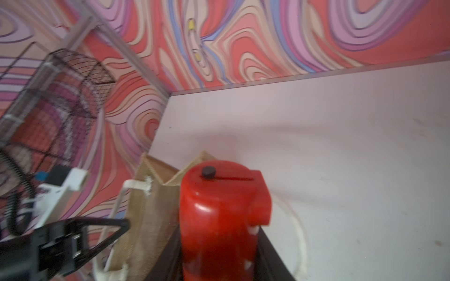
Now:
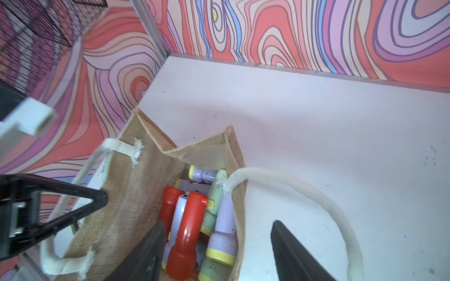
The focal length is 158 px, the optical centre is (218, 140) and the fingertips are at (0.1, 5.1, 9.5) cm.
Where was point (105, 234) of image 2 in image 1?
[133, 251]
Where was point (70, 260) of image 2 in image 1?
[113, 272]
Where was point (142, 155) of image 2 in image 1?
[152, 187]
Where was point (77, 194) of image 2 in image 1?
[109, 222]
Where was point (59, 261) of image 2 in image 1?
[105, 273]
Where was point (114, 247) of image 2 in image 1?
[142, 261]
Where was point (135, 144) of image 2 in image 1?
[146, 180]
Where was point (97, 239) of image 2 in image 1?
[128, 255]
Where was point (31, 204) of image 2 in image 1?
[82, 235]
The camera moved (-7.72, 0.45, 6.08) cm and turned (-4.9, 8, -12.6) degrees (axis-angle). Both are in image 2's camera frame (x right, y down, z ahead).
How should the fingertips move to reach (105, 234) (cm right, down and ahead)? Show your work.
Match in image 1: (133, 251)
Lens distortion: small
Corrected for the turn = (133, 251) rotated by (4.9, -8, 12.6) degrees = (85, 218)
Disparity in x = 85 - 105 = -20 px
Pixels from centre = 85 - 218 = -133 px
Depth = (focal length * move right - pixels from centre * move ahead) / disparity = (158 * (-7.72) - (-133) * 6.08) / (-20) = (-1219.76 - (-808.64)) / (-20) = -411.12 / (-20) = 20.6 cm
Right of the camera ~ -14.8 cm
Down from the camera ~ 11.5 cm
Offset = (right, down, depth) - fingertips = (-14.8, 11.5, 20.6) - (0.1, 5.1, 9.5) = (-14.9, 6.4, 11.1) cm
Would the fingertips close on that exact spot? no
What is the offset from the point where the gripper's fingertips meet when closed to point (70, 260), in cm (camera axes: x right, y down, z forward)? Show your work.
Match in image 1: (113, 272)
Lens distortion: small, but non-square pixels can throw off triangulation
Estimated depth ~ 17.9 cm
Right of the camera ~ -16.8 cm
Down from the camera ~ 12.8 cm
Offset = (right, down, depth) - fingertips = (-16.8, 12.8, 17.9) - (0.1, 5.1, 9.5) = (-16.9, 7.7, 8.4) cm
Would the fingertips close on that exact spot? no
